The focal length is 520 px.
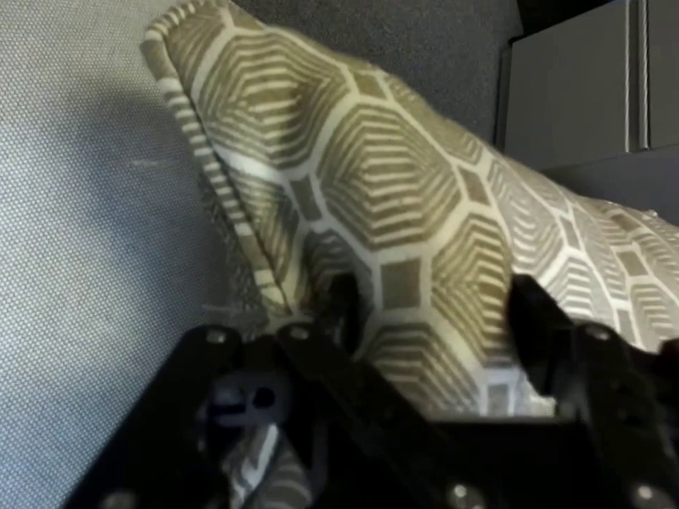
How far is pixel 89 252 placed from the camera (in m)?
0.199

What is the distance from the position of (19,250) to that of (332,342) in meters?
0.131

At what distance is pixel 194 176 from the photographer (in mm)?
236

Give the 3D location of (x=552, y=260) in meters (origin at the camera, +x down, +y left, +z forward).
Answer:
(0.002, -0.081, 0.201)

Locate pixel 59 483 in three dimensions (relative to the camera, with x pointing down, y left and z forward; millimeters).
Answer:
(82, 100, 182)

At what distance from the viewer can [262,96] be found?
0.156 meters

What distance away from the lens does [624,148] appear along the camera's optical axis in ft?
3.475

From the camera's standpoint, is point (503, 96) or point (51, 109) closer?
point (51, 109)

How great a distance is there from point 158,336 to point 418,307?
4.72 inches

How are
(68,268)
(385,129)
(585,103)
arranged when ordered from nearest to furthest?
1. (385,129)
2. (68,268)
3. (585,103)

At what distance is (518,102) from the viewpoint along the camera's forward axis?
124.8 cm

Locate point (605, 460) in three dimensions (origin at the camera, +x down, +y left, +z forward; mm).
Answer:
(30, -39, 77)

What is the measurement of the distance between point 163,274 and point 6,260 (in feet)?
0.190

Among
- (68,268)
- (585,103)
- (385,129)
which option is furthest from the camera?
(585,103)

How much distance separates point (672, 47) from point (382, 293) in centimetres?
118.6

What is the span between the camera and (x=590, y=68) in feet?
3.777

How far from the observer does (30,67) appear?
19.4 centimetres

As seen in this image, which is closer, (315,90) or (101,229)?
(315,90)

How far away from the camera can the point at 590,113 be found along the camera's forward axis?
3.687 feet

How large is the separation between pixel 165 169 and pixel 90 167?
0.104ft

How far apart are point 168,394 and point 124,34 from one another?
0.186 m

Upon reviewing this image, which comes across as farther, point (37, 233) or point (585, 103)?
point (585, 103)

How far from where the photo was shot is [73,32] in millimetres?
207
